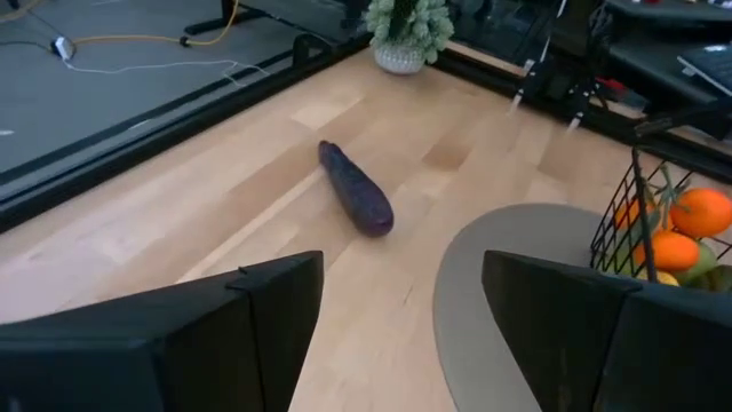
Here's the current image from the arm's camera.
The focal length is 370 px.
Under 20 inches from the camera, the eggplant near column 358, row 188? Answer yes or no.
Yes

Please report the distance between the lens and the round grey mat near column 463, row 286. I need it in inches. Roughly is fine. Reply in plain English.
That's 14 inches.

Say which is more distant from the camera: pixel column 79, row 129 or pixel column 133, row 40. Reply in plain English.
Pixel column 133, row 40 is farther.

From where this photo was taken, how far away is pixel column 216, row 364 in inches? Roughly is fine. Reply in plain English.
The camera is 2 inches from pixel column 216, row 364.

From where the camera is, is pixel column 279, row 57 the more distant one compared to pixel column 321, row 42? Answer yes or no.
Yes

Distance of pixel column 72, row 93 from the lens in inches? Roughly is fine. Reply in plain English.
71 inches, roughly.

